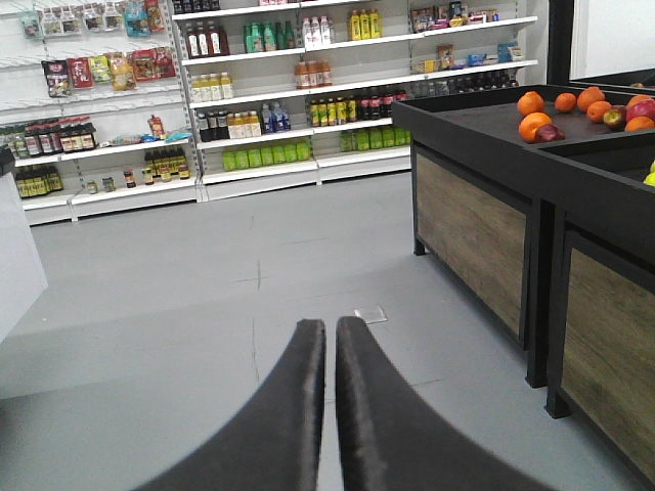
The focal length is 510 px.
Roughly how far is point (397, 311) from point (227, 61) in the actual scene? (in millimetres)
It's about 2744 millimetres.
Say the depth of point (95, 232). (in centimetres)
Estimated at 349.8 centimetres.
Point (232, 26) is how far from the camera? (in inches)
Maybe 153.5 inches.
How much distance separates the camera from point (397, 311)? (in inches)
80.6 inches, roughly.
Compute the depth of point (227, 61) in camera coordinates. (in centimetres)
Somewhere near 397.8 centimetres.
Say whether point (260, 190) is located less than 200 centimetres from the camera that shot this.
No
